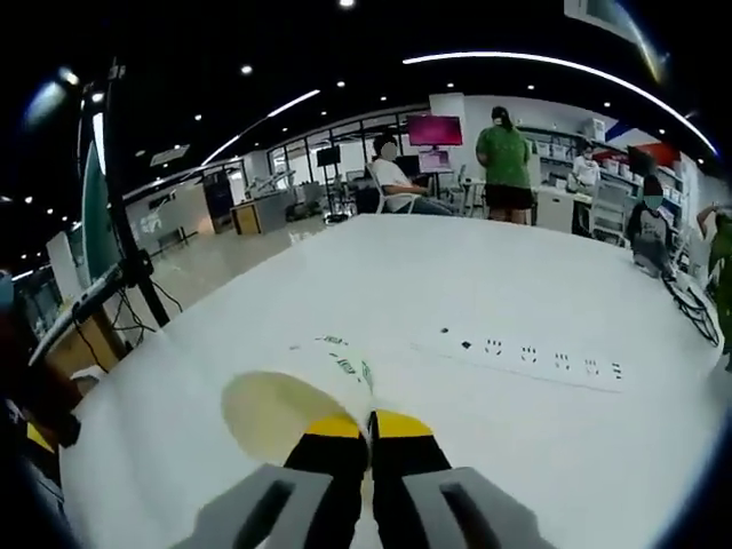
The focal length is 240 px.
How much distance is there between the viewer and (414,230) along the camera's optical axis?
2.180ft

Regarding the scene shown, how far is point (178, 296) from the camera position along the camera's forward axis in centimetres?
237.8

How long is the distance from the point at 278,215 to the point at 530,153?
13.902 feet

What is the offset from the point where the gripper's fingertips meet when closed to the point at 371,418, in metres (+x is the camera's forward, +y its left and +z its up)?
(-0.024, 0.009, -0.003)

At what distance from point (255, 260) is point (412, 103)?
4.198m

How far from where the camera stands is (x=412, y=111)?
3.759 metres

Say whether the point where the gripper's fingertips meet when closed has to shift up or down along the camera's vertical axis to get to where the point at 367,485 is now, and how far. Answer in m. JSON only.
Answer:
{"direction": "down", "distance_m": 0.074}

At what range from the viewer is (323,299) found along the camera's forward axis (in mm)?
383

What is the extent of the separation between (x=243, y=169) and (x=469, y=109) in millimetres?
5388

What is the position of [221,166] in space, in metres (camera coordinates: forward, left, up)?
(4.892, 3.884, 3.418)

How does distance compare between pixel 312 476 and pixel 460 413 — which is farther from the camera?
pixel 460 413

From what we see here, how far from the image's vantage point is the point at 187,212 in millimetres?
4692

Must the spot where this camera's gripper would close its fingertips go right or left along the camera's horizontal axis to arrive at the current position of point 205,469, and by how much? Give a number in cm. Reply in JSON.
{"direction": "left", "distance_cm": 15.7}

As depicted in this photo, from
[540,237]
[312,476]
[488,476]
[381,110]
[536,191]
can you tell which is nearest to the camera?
[312,476]

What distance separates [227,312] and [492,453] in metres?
0.436

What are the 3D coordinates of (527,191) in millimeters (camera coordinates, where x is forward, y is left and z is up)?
(1508, -1302, 837)

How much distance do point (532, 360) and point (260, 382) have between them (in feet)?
0.843

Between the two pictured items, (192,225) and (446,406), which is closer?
(446,406)

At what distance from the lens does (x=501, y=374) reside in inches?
8.12

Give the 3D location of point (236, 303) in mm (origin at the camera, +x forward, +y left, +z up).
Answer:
(410, 249, -17)

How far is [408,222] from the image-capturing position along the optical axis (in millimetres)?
757

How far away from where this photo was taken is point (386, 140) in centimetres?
184.3

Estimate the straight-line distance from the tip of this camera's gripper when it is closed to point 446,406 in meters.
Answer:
0.095

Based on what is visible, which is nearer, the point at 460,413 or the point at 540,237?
the point at 460,413

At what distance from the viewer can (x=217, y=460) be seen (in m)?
0.148

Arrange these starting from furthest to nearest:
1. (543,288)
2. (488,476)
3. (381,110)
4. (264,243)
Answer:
(381,110), (264,243), (543,288), (488,476)

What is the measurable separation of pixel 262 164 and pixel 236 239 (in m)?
2.459
